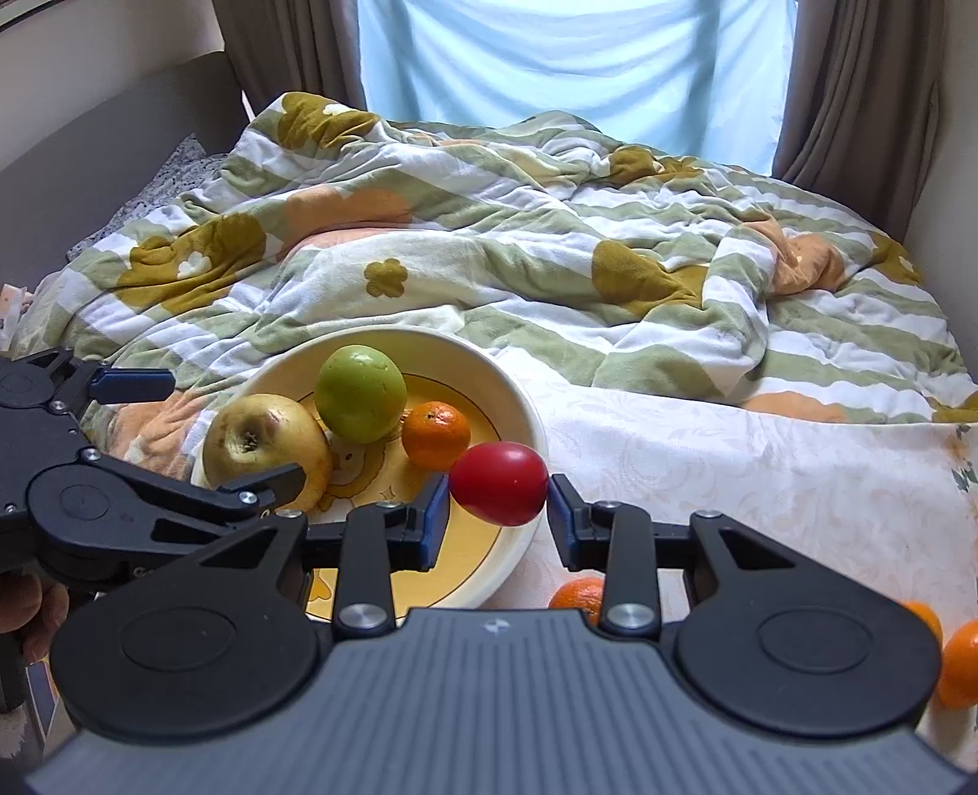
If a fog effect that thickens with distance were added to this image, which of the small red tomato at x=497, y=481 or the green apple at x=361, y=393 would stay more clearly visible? The small red tomato.
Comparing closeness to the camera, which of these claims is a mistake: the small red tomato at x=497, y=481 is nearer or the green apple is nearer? The green apple is nearer.
